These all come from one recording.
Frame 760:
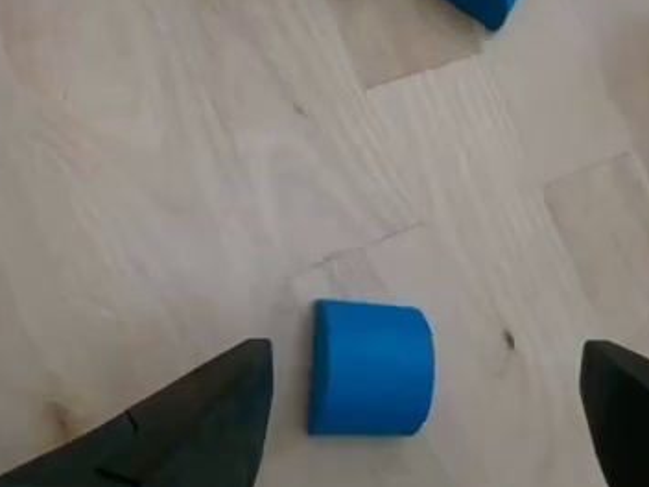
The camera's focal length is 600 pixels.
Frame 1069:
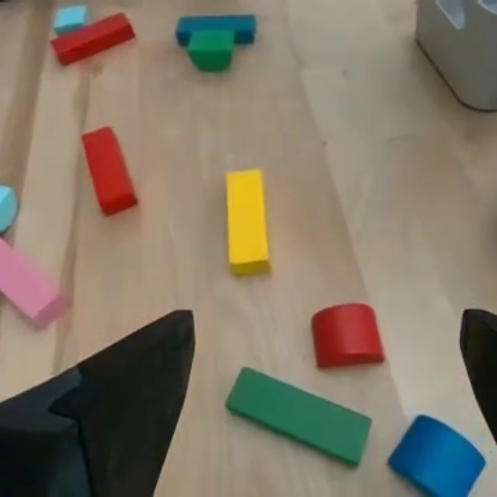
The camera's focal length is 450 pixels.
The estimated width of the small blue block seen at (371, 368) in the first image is 3.3 centimetres.
